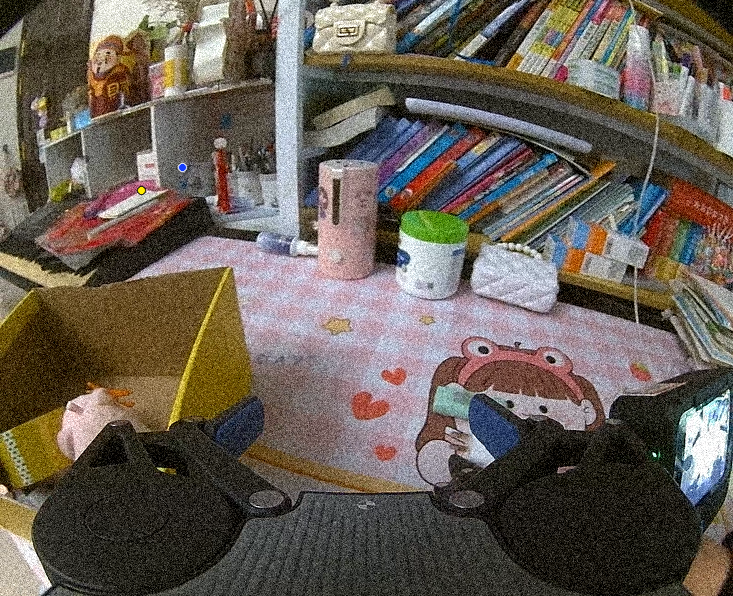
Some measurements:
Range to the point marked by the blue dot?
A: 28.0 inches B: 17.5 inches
A: 28.0 inches
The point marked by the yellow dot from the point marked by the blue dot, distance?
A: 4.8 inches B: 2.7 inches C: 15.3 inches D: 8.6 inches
A: 4.8 inches
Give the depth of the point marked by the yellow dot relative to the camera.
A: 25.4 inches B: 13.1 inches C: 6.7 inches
A: 25.4 inches
